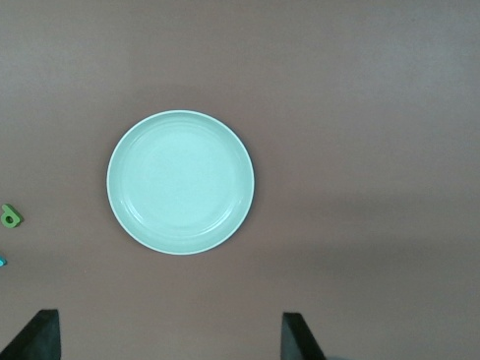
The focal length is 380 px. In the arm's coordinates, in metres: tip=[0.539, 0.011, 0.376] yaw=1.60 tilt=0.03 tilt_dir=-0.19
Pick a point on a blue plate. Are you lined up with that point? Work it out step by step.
Blue plate: at (180, 171)
Spot straight below the gripper: (190, 186)
Error right in the picture ≈ -0.014 m
Error up in the picture ≈ 0.020 m
Picture right, in the arm's axes = (cos(yaw), sin(yaw)) = (cos(1.60), sin(1.60)) = (-0.029, 1.000)
Picture up, in the arm's axes = (-sin(yaw), cos(yaw)) = (-1.000, -0.029)
Move = error right · picture right + error up · picture up = -0.014 · (-0.029, 1.000) + 0.020 · (-1.000, -0.029) = (-0.020, -0.015) m
Target = tip + move = (0.539, 0.011) + (-0.020, -0.015) = (0.519, -0.004) m
Length of the move = √((-0.020)² + (-0.015)²) = 0.025 m
Lined up (within 0.02 m)? 0.025 ≥ 0.02, so no
